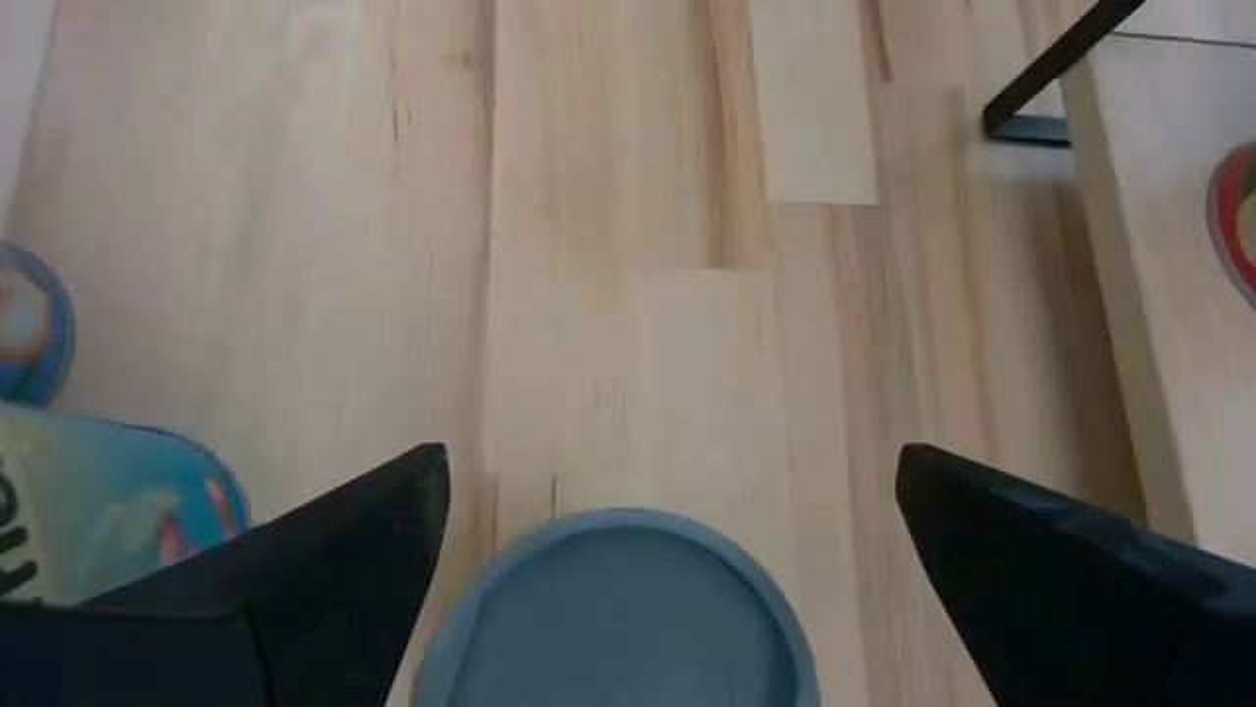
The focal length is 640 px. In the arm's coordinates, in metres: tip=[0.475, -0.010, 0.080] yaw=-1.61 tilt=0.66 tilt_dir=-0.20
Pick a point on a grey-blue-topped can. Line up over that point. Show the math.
Grey-blue-topped can: at (627, 609)
Where the gripper would land: (625, 500)
Offset right in the picture: about -0.009 m
Offset up in the picture: about -0.023 m
Picture right, in the arm's axes = (cos(yaw), sin(yaw)) = (cos(-1.61), sin(-1.61)) = (-0.039, -0.999)
Picture up, in the arm's axes = (-sin(yaw), cos(yaw)) = (0.999, -0.039)
Move = offset right * picture right + offset up * picture up = -0.009 * (-0.039, -0.999) + (-0.023) * (0.999, -0.039) = (-0.023, 0.010) m
New position = tip + move = (0.475, -0.010) + (-0.023, 0.010) = (0.452, 0.000) m
Distance to move = sqrt((-0.023)^2 + 0.010^2) = 0.025 m
Lined up before moving (within 0.02 m)? 0.025 >= 0.02, so no
